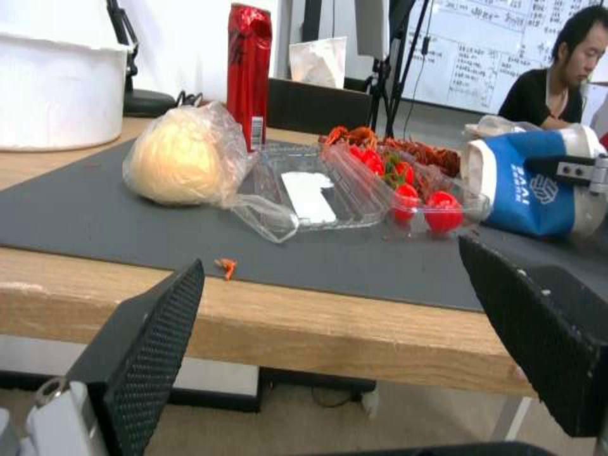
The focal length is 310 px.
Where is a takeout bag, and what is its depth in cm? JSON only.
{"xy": [532, 204], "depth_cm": 31.3}
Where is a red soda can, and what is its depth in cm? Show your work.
Position in the image: (250, 27)
Edges: (227, 77), (267, 78)
Apparent size = √((267 − 227)² + (78 − 77)²) = 40 px
Physical size ≈ 5.2 cm
Depth = focal length × physical size / apparent size = 310 × 5.2 / 40 = 40.3 cm
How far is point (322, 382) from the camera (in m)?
1.184
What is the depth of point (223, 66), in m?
0.731
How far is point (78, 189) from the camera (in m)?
0.269
